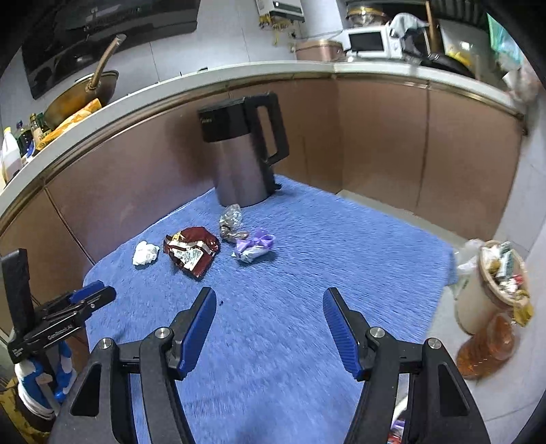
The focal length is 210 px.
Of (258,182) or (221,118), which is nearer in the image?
(221,118)

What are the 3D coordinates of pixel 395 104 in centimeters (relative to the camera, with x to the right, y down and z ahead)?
(53.6, -56.5, 64.0)

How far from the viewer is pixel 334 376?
0.18 meters

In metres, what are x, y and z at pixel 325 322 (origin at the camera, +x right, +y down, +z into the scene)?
(0.068, 0.104, 0.236)

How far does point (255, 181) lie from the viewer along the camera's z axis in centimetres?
45.3

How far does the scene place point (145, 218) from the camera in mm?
494

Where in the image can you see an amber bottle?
[488, 345]

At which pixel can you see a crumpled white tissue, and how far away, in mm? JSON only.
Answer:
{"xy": [146, 253], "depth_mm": 373}

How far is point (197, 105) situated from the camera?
458mm

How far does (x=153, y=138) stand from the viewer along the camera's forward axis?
0.42 metres

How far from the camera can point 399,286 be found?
0.806 feet

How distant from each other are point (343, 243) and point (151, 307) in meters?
0.34

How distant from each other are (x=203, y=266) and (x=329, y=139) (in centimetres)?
86.4

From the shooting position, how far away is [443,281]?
0.23 metres

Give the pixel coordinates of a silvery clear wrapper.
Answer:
(232, 222)

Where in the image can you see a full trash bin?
(491,287)

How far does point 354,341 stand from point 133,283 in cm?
41.6

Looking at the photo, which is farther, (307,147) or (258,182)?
(307,147)

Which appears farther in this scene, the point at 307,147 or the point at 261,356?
the point at 307,147

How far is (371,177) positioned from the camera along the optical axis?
3.161 ft

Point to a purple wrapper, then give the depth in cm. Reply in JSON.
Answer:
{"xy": [254, 246], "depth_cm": 33.0}

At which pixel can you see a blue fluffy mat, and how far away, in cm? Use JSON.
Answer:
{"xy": [341, 246], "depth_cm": 32.9}

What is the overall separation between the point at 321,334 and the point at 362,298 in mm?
74
